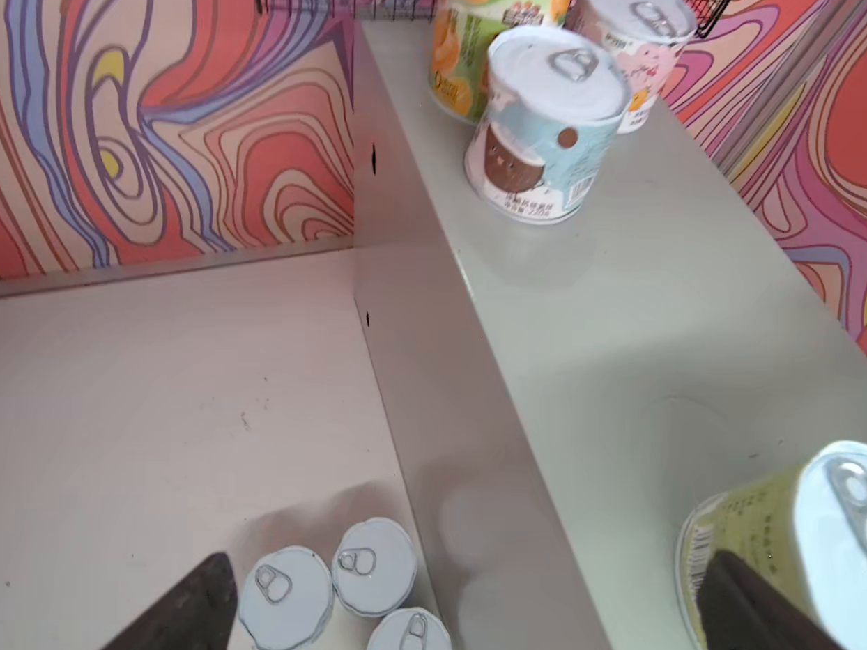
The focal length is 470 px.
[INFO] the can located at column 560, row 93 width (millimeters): 64
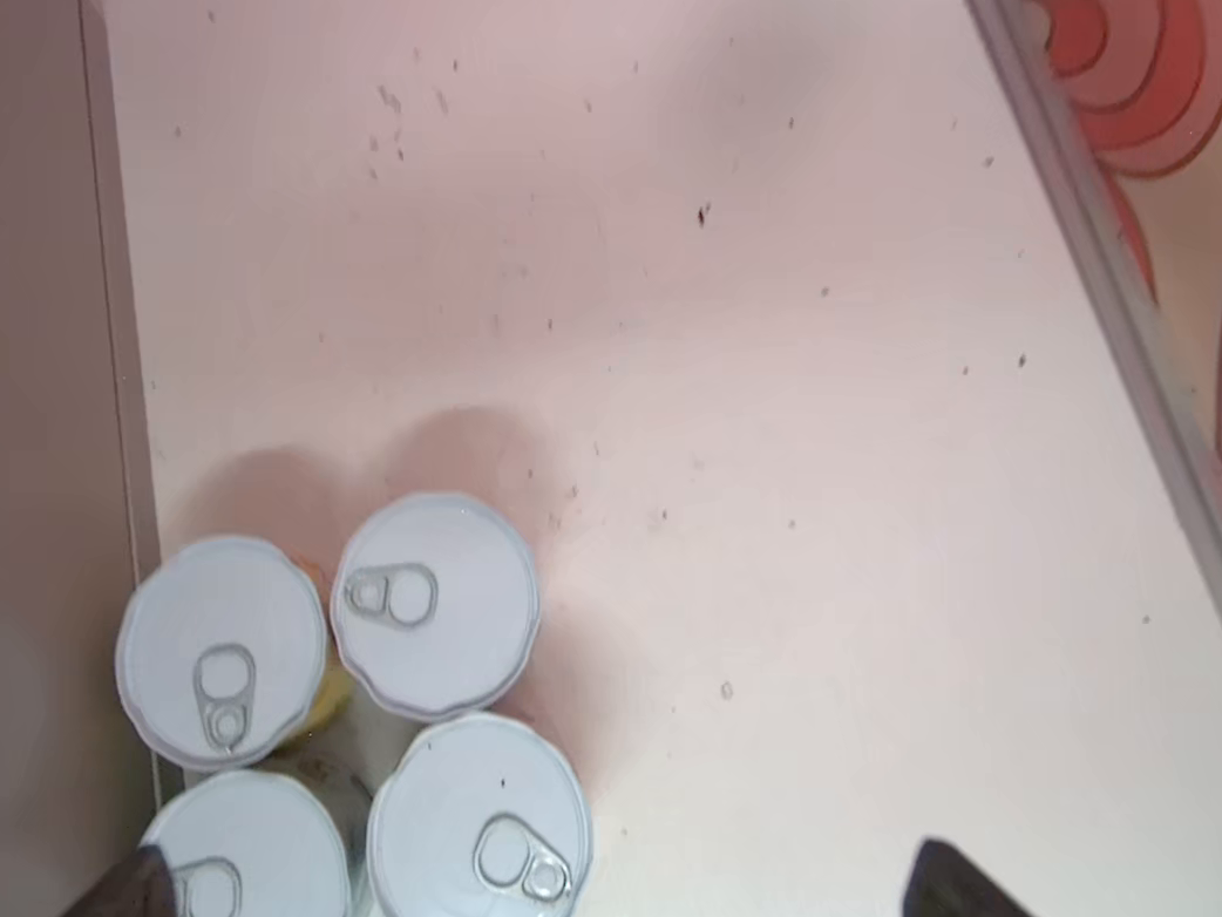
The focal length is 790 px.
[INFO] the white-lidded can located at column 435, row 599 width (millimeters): 74
